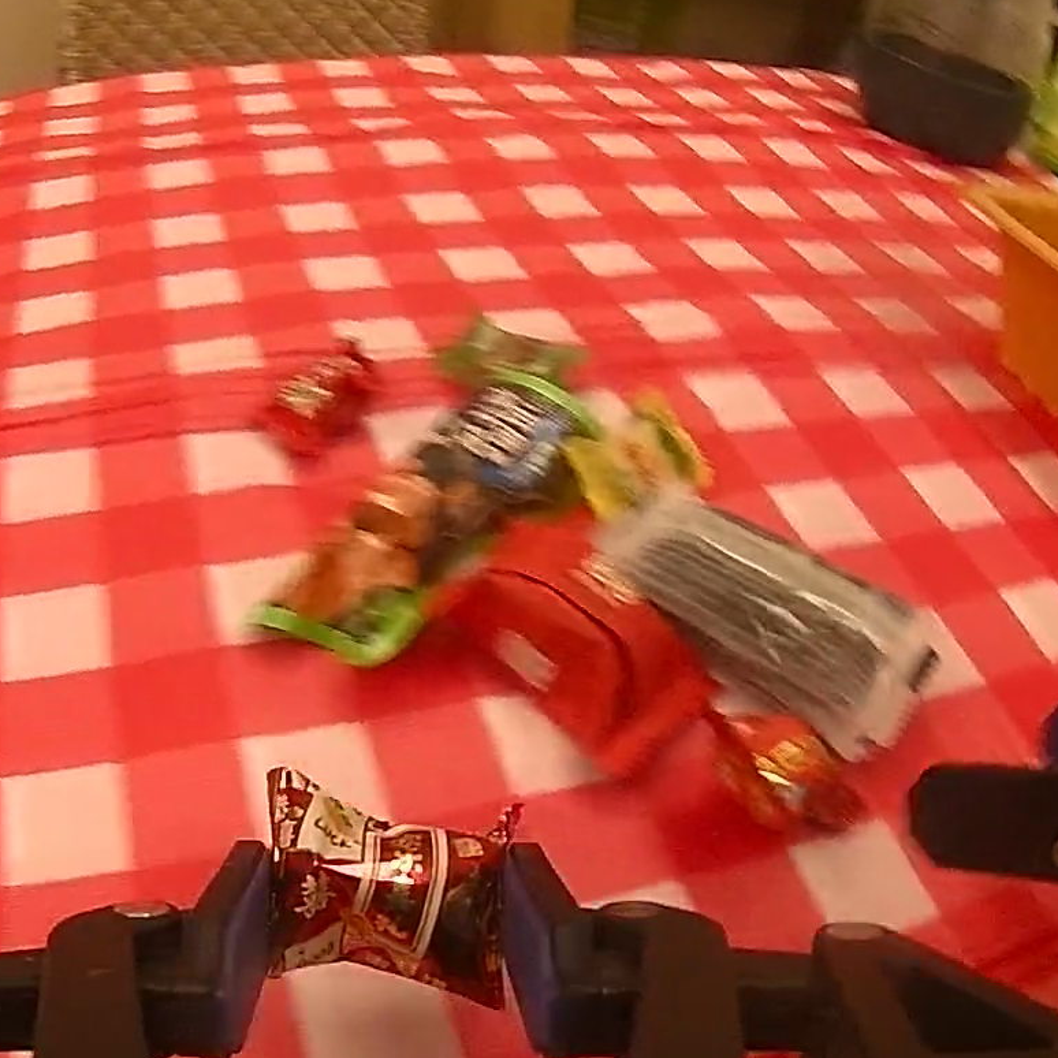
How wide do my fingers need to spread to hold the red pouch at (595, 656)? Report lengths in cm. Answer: Roughly 3.3 centimetres
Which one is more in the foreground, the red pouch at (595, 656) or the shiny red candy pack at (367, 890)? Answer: The shiny red candy pack
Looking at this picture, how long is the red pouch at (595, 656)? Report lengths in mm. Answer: Roughly 58 millimetres
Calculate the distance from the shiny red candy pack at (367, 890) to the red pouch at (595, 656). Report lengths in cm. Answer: Roughly 9.4 centimetres
